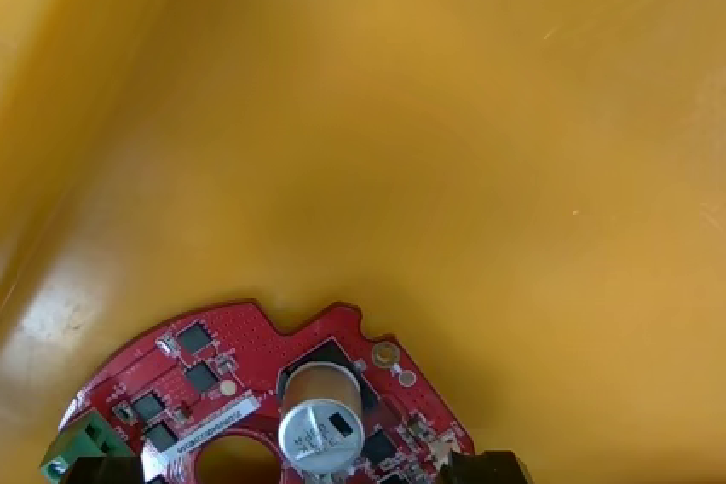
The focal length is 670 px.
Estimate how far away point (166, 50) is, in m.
0.123
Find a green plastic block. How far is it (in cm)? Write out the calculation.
Pixel: (87, 435)
Edges: (42, 459), (113, 431)
Span in pixels = sqrt((113 - 42)^2 + (459 - 431)^2) = 76 px
Actual span: about 1.5 cm
Distance = focal length * actual span / span in pixels = 670 * 1.5 / 76 = 13.2 cm
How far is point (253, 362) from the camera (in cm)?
14.0
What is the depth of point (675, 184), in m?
0.136
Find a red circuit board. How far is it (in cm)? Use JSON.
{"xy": [244, 358], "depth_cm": 14.0}
